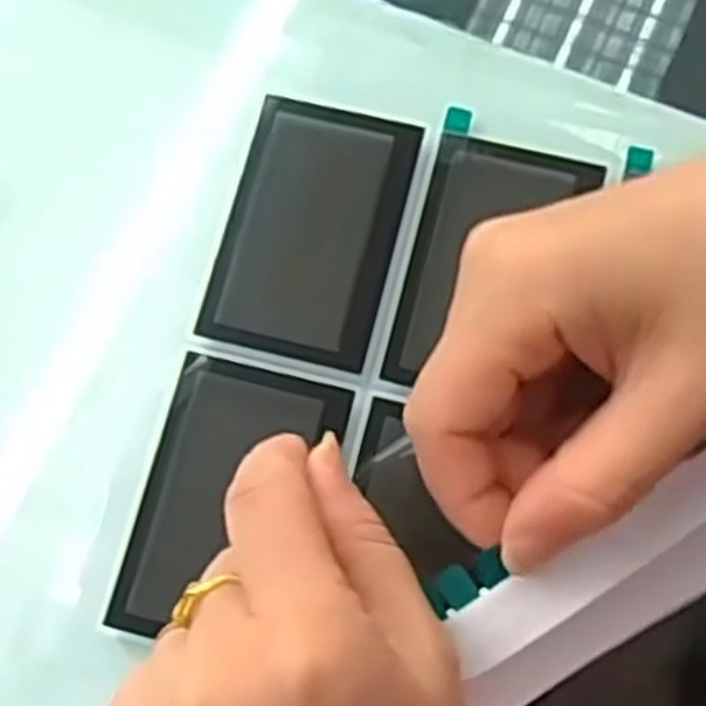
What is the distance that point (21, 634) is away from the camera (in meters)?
0.260

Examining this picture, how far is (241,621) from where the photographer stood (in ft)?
0.599

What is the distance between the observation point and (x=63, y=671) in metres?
0.255

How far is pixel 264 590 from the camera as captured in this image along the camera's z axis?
18.4cm

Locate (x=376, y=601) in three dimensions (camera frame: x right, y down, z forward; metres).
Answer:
(0.005, 0.055, 0.210)

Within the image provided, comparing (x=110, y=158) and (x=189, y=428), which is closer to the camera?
(x=189, y=428)

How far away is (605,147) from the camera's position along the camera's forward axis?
32.4 centimetres

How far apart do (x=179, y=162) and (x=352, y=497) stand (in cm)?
14.8

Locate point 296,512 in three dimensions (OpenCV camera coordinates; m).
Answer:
(-0.012, 0.033, 0.198)

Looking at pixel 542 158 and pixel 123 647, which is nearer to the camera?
pixel 123 647

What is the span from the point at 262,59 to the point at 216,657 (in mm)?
218

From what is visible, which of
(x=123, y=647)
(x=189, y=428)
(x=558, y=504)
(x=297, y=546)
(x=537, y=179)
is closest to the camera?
(x=297, y=546)

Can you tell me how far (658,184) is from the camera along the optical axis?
0.244m

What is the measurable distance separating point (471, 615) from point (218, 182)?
16.2cm

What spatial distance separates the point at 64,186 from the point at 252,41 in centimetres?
7.9

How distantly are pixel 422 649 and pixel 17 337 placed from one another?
0.548 feet

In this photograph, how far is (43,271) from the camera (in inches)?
12.06

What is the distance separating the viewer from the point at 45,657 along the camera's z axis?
0.843ft

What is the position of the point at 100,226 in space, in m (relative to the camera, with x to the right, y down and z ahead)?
(-0.081, -0.039, 0.314)

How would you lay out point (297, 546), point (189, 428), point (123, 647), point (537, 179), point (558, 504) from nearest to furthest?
point (297, 546) → point (558, 504) → point (123, 647) → point (189, 428) → point (537, 179)

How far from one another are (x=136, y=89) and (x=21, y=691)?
0.197m

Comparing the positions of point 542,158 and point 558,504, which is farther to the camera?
point 542,158

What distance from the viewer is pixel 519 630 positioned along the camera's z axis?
0.234 m
